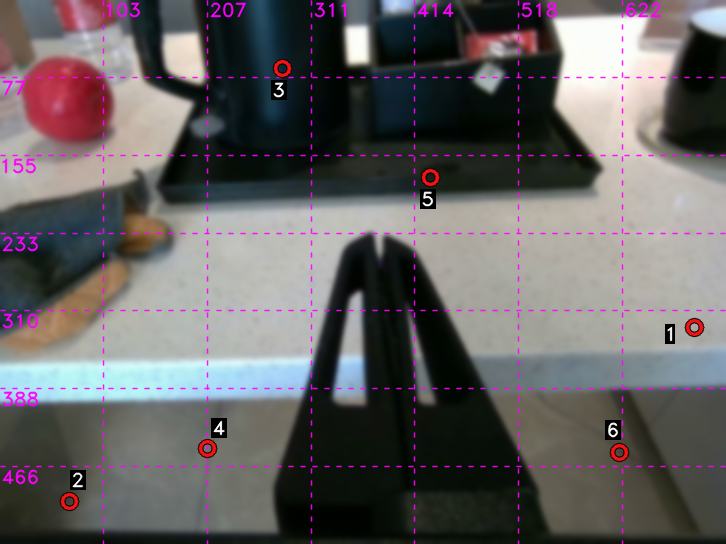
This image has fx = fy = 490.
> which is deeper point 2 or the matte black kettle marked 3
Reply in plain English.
Point 2 is further.
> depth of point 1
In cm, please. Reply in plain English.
Around 30.4 cm.
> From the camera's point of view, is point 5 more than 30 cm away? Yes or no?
yes
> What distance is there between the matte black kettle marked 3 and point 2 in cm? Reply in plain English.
I'd say 112.6 cm.
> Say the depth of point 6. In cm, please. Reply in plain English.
The camera is 112.7 cm from point 6.
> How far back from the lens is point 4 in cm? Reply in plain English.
115.5 cm or so.
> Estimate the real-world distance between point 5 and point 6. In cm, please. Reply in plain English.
Roughly 102.1 cm in a straight line.
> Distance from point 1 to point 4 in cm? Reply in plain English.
~109.9 cm
